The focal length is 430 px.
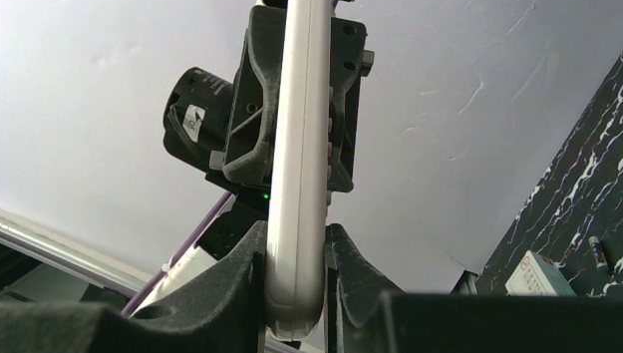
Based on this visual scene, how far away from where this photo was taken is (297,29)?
0.15 meters

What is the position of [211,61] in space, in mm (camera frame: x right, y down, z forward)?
(-158, -183, 691)

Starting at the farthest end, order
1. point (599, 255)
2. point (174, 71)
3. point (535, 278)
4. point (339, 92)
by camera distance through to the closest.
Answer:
point (174, 71), point (535, 278), point (599, 255), point (339, 92)

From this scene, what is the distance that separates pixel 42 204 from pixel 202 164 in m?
0.67

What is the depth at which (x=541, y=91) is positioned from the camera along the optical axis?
61.3 cm

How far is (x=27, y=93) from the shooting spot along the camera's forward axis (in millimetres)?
773

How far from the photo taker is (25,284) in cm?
326.0

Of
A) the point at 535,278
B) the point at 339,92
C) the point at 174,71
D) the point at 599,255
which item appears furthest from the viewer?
the point at 174,71

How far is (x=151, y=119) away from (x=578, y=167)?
0.66m

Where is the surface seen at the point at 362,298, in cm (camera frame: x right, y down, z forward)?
(0.9, 2.3, 7.9)

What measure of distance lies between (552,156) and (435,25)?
0.867 feet

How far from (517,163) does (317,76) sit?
0.60m

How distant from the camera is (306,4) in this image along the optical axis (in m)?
0.16

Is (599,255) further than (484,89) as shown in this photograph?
No

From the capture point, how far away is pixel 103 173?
798 millimetres

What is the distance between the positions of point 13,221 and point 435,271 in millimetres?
816

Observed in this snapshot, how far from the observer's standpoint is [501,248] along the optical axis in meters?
0.66

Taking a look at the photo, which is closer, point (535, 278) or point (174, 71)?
point (535, 278)

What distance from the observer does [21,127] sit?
31.40 inches

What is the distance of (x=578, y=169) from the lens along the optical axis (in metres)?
0.54

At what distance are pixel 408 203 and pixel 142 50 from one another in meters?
0.50

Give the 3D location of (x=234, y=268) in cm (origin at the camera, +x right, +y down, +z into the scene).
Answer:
(-1.8, 2.1, 9.9)

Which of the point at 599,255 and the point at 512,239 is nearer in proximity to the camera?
the point at 599,255
